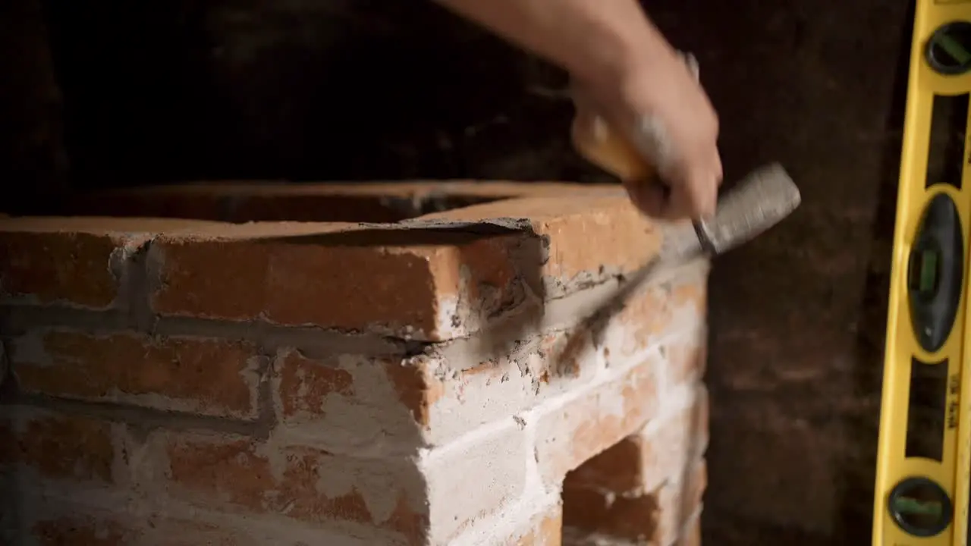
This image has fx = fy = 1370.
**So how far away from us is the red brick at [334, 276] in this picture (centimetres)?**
around 100.6 cm

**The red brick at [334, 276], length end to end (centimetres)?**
around 27.0 cm

